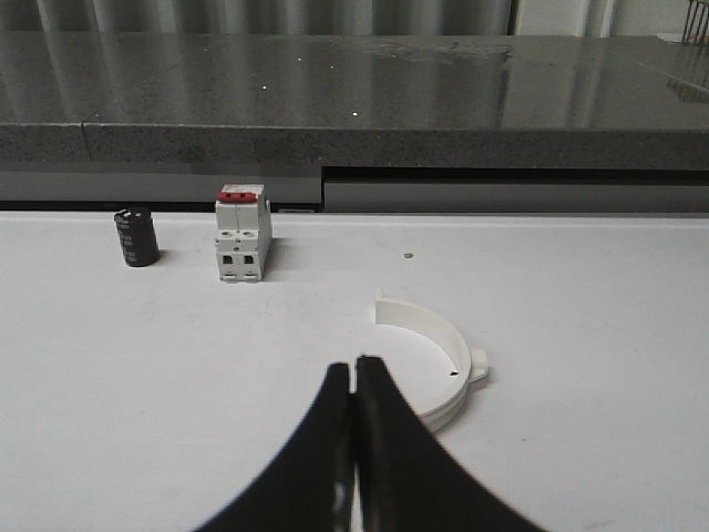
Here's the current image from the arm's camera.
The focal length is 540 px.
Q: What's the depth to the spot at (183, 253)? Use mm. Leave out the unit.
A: 512
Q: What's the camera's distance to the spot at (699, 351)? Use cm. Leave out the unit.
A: 39.4
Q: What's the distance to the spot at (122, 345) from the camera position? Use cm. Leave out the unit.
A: 39.7
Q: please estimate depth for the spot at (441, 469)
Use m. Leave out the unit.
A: 0.074
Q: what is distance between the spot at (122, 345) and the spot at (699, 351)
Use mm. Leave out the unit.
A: 415
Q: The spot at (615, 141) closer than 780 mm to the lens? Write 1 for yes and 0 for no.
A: 1
